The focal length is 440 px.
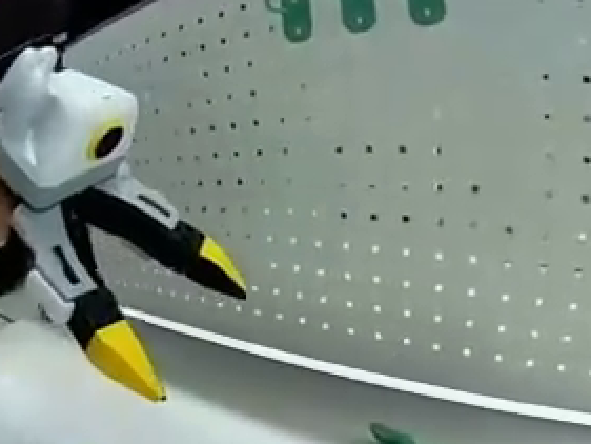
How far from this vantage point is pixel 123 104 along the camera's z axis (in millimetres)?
228

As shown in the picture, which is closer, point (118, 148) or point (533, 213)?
point (118, 148)

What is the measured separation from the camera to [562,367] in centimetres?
27.7

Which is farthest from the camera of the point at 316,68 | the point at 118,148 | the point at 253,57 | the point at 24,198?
the point at 253,57

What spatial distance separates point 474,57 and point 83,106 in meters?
0.24

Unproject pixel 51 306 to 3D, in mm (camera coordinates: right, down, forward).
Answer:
(-130, 41, 208)

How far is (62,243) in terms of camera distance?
222 millimetres

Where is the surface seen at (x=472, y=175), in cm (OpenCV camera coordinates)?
(11.9, -3.4, 28.5)

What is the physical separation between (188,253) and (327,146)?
0.13m

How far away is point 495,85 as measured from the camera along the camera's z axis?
10.25 inches

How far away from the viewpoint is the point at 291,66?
1.111ft

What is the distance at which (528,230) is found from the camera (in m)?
0.27

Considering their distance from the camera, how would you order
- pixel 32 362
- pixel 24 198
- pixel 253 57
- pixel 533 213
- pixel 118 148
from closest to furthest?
pixel 24 198 < pixel 118 148 < pixel 533 213 < pixel 253 57 < pixel 32 362

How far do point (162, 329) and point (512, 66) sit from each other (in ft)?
1.55

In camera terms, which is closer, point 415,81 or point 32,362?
point 415,81

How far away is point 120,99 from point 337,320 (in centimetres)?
25.6

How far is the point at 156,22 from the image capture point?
0.41 meters

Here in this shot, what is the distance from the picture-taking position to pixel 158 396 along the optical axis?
20.8cm

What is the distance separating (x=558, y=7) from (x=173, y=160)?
36.8cm

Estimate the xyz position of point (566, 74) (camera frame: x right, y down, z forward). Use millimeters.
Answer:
(167, -98, 232)

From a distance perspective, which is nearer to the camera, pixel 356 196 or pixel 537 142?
pixel 537 142

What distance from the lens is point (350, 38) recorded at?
0.31 m

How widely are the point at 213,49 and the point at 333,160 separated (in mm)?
153
